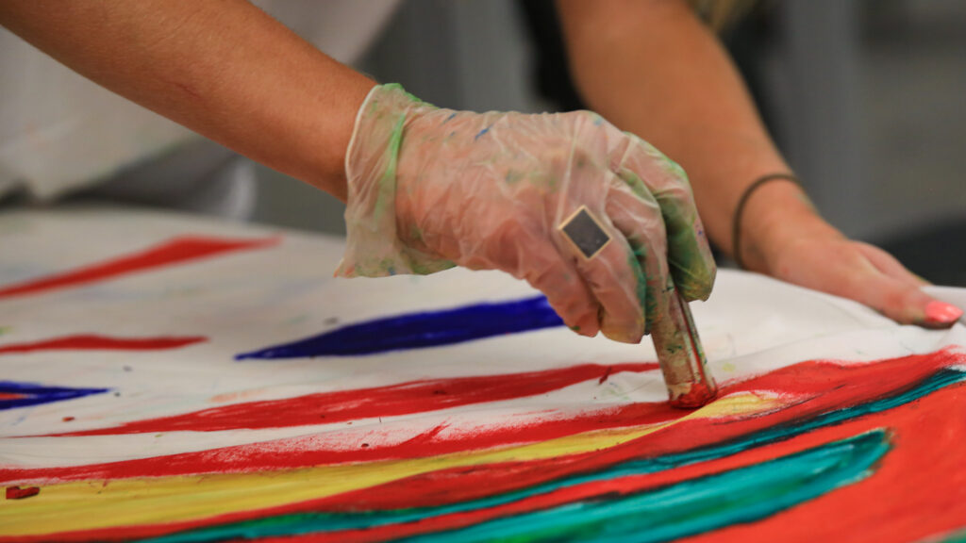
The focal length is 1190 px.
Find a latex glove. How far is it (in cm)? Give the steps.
Location: (524, 206)
Opposite edges: (348, 160), (713, 262)
Size in the image = sqrt((713 - 348)^2 + (262 - 160)^2) = 379 px
Physical size: about 17.0 cm
Distance from the camera = focal length * physical size / size in the image = 1190 * 17.0 / 379 = 53.4 cm
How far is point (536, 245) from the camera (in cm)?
52.4
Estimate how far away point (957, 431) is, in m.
0.499
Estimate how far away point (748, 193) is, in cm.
75.1
